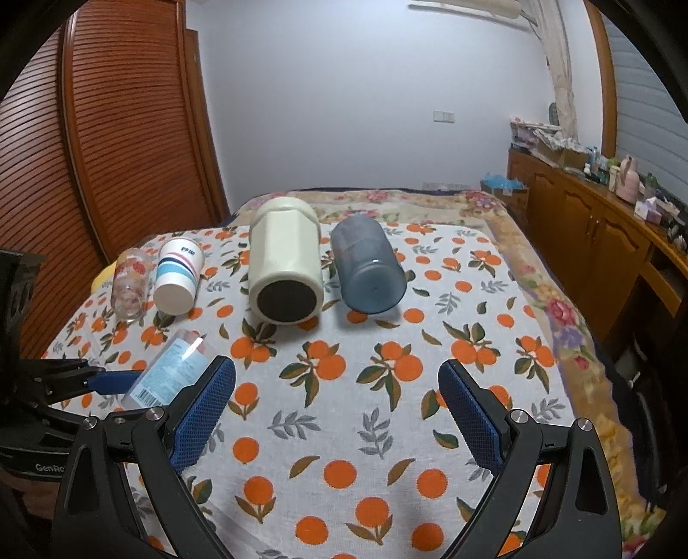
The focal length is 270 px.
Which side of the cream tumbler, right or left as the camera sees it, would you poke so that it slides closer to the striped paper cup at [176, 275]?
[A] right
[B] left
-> [A]
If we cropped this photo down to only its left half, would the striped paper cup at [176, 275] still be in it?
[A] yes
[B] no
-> [A]
